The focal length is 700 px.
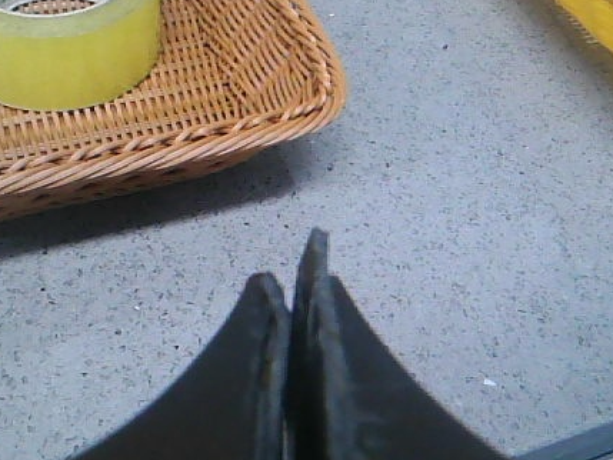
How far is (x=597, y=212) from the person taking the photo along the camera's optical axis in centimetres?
38.4

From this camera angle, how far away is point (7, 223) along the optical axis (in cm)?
33.2

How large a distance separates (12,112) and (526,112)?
29.3cm

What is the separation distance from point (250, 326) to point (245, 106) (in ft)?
0.94

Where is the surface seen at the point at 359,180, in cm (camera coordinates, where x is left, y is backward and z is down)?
(-2.8, -37.6, -2.7)

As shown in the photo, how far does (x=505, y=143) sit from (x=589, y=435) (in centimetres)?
16.7

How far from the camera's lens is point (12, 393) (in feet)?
0.94

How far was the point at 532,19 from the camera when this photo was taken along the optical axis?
1.568 ft

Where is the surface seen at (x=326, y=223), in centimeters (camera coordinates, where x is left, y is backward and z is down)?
(-1.0, -35.7, -0.3)

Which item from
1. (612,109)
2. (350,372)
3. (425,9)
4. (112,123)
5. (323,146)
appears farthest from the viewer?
(425,9)

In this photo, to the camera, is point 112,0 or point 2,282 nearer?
point 2,282

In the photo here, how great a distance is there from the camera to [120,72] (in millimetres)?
355

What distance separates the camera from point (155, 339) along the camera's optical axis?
1.014 feet

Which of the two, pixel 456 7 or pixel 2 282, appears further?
pixel 456 7

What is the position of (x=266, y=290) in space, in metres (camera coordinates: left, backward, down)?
(0.006, -0.113, 0.010)

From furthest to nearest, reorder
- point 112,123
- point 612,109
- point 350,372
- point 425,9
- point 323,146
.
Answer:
point 425,9
point 612,109
point 323,146
point 112,123
point 350,372

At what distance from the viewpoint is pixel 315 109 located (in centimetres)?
31.4

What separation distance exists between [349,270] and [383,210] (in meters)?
0.04

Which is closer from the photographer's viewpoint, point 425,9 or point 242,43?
point 242,43

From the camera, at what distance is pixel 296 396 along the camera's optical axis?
0.10m

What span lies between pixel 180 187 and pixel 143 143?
2.89 inches

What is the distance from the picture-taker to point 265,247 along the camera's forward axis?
34.4 centimetres

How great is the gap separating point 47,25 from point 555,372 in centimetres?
28.2
